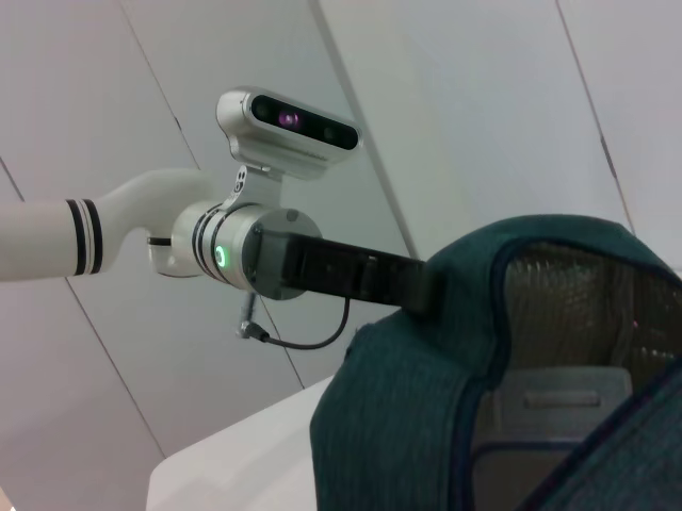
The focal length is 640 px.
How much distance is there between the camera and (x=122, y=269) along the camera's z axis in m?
1.43

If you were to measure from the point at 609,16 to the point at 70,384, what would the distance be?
1.31 metres

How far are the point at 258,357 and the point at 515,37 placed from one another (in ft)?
3.34

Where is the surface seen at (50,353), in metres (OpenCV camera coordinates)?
(-0.654, 0.212, 1.433)

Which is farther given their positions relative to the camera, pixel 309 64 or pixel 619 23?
pixel 309 64

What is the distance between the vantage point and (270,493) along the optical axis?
0.54 meters

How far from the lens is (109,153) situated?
137.7cm

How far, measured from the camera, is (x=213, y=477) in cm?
60.5

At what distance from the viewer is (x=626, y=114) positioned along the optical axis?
61.4 centimetres

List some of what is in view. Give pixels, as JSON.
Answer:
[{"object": "lunch box", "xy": [558, 402]}]

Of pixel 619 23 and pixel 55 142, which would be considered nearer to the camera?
pixel 619 23

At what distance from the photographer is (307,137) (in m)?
0.41

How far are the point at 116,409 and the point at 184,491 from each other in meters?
0.96

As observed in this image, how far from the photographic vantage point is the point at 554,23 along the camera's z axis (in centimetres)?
65.1

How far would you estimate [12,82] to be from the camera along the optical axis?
1.32 meters

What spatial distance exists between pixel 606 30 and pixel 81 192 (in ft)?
3.71

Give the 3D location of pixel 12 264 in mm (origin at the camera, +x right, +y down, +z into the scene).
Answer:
(-222, 5, 431)

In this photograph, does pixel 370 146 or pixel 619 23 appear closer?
pixel 619 23
